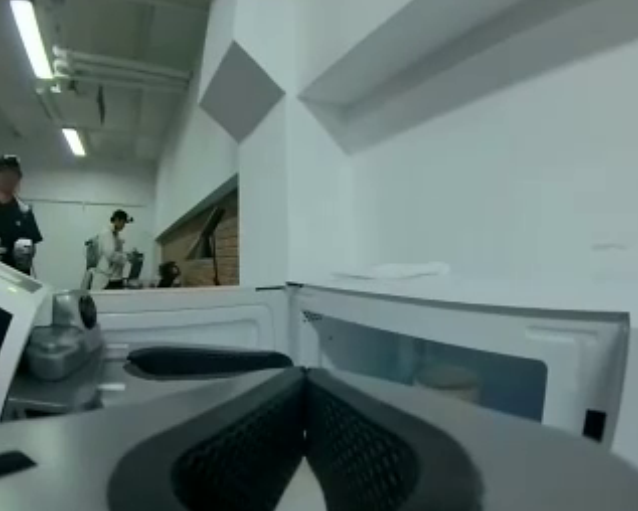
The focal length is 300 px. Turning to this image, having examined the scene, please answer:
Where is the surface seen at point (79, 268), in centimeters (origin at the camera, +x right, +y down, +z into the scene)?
(-369.8, 28.3, 398.8)

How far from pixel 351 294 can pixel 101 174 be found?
534.4 cm

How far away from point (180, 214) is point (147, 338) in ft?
8.72

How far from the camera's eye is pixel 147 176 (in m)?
4.46

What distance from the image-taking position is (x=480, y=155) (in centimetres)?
50.6

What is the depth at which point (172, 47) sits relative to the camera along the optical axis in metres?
2.40

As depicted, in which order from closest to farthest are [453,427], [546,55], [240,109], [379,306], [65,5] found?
[453,427] < [379,306] < [546,55] < [240,109] < [65,5]

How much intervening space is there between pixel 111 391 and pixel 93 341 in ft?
0.17

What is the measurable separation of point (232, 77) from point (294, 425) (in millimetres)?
924

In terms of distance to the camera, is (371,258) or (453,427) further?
(371,258)

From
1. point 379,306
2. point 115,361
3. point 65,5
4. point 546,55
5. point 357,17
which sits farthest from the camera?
point 65,5

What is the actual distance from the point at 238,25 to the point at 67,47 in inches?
120.48

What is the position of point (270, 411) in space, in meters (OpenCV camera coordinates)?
(-0.015, 0.049, 0.089)

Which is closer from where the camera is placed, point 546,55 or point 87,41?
point 546,55

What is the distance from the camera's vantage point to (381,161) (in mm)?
721

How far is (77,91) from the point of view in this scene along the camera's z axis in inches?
99.00

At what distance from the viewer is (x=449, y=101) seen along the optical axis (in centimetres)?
54.3

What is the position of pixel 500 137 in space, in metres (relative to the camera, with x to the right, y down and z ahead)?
(0.325, -0.204, 0.469)

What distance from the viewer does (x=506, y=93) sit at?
1.457 ft

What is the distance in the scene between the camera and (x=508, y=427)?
0.221ft

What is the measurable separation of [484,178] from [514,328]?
16.74 inches

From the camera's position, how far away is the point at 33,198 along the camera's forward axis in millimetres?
3617

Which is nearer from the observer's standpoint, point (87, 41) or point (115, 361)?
point (115, 361)
